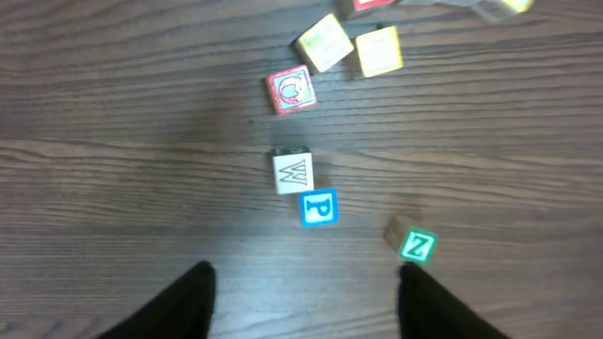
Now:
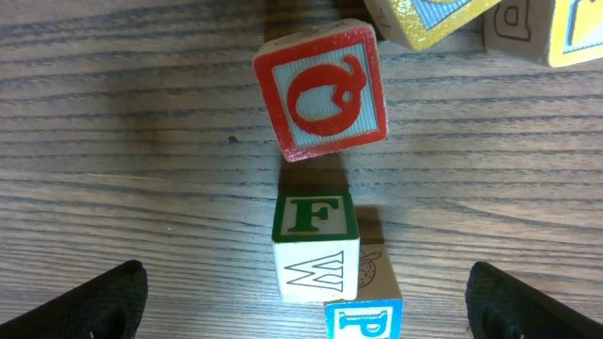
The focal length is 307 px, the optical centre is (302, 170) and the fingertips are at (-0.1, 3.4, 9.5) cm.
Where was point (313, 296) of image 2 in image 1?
[293, 189]
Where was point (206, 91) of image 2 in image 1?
[239, 98]
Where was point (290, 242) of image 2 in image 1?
[281, 155]
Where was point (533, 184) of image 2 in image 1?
[391, 138]
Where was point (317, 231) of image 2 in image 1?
[293, 153]
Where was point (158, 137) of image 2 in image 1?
[215, 122]
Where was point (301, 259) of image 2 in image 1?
[286, 165]
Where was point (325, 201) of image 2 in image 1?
[295, 147]
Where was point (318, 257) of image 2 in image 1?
[294, 163]
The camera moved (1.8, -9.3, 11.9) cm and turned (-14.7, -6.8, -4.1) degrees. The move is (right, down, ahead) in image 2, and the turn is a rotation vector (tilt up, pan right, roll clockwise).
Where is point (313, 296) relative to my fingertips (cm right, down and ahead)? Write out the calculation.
Same point in image 1: (293, 189)
Lens distortion: small
With the camera's turn undone = (293, 189) rotated by (14.7, 6.8, 4.1) degrees = (331, 110)
Disparity in y = 110 − 296 = -186 px
Pixels from centre = 110 − 170 = -60 px
Depth = (focal length × move down − pixels from centre × move ahead) ÷ disparity = (307 × (-9.3) − (-60) × 11.9) ÷ (-186) = (-2855.1 − (-714)) ÷ (-186) = -2141.1 ÷ (-186) = 11.5 cm
Right of the camera = (x − centre x) × depth ÷ focal length = (313 − 302) × 11.5 ÷ 307 = 0.4 cm
Down from the camera = (y − centre y) × depth ÷ focal length = (296 − 170) × 11.5 ÷ 307 = 4.7 cm
Offset = (right, down, depth) − fingertips = (0.4, 4.7, 11.5) − (-0.1, 3.4, 9.5) = (0.5, 1.3, 2.0) cm
If I closed now, would that point be between the fingertips? no
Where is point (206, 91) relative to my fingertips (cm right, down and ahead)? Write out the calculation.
Same point in image 1: (239, 98)
Lens distortion: small
With the camera's turn undone = (239, 98) rotated by (14.7, 6.8, 4.1) degrees = (281, 6)
Disparity in y = 6 − 91 = -85 px
Pixels from centre = 6 − 170 = -164 px
Depth = (focal length × move down − pixels from centre × move ahead) ÷ disparity = (307 × (-9.3) − (-164) × 11.9) ÷ (-85) = (-2855.1 − (-1951.6)) ÷ (-85) = -903.5 ÷ (-85) = 10.6 cm
Right of the camera = (x − centre x) × depth ÷ focal length = (206 − 302) × 10.6 ÷ 307 = -3.3 cm
Down from the camera = (y − centre y) × depth ÷ focal length = (91 − 170) × 10.6 ÷ 307 = -2.7 cm
Offset = (right, down, depth) − fingertips = (-3.3, -2.7, 10.6) − (-0.1, 3.4, 9.5) = (-3.2, -6.1, 1.1) cm
If I closed now, would that point be between the fingertips? no
